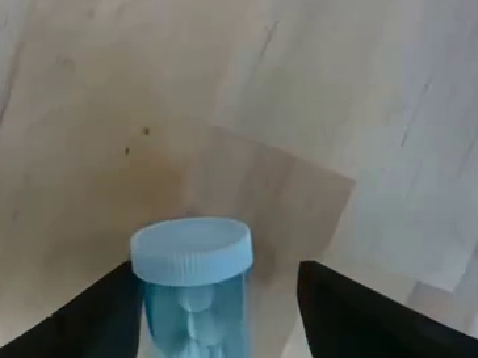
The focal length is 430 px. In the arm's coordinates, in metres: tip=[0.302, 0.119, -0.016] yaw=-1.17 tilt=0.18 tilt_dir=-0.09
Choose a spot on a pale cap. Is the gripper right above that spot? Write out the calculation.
Pale cap: at (191, 252)
Where the gripper would land: (229, 285)
Offset right in the image: about -0.012 m
Offset up in the image: about 0.015 m
Image right, in the arm's axes = (cos(yaw), sin(yaw)) = (cos(-1.17), sin(-1.17)) = (0.390, -0.921)
Image up, in the arm's axes = (-sin(yaw), cos(yaw)) = (0.921, 0.390)
Move = offset right * image right + offset up * image up = -0.012 * (0.390, -0.921) + 0.015 * (0.921, 0.390) = (0.009, 0.017) m
Goal = tip + move = (0.302, 0.119) + (0.009, 0.017) = (0.311, 0.136) m
Length of the move = sqrt(0.009^2 + 0.017^2) = 0.019 m
Lined up (within 0.02 m)? 0.019 < 0.02, so yes
